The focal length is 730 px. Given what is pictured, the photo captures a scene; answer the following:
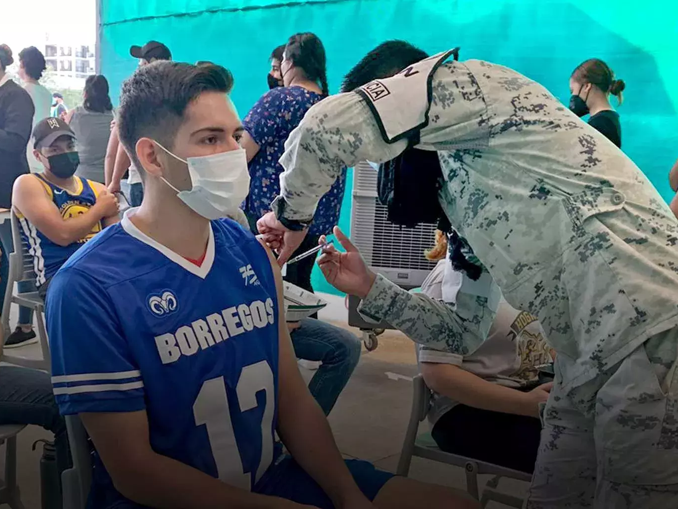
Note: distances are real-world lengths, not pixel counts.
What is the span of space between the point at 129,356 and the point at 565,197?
0.73 meters

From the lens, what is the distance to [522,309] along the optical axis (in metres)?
1.23

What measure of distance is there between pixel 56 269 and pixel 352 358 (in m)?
1.25

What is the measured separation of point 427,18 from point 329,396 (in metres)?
2.59

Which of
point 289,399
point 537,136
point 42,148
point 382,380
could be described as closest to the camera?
point 537,136

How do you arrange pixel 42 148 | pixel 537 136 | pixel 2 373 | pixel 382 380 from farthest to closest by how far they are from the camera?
1. pixel 382 380
2. pixel 42 148
3. pixel 2 373
4. pixel 537 136

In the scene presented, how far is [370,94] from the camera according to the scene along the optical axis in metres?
1.12

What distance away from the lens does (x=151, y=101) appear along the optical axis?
1351 mm

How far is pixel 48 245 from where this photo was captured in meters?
2.79

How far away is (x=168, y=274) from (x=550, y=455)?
72cm

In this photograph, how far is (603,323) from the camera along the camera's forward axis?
44.6 inches

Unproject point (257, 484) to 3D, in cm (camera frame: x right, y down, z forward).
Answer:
(-15, 41, 131)

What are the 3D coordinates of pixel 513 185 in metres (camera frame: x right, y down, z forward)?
(0.27, -0.11, 1.18)

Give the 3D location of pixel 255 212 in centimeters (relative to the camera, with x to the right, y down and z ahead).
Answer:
(-32, -16, 283)

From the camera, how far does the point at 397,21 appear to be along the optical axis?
169 inches

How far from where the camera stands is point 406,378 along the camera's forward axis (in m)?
3.49

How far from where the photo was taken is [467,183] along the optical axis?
1.24 meters

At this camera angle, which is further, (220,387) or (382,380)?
(382,380)

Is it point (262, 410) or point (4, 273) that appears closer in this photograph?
point (262, 410)

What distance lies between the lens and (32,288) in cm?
312

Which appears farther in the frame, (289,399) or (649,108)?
(649,108)

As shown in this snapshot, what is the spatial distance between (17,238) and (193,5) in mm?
2933

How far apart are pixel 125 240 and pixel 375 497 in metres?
0.63
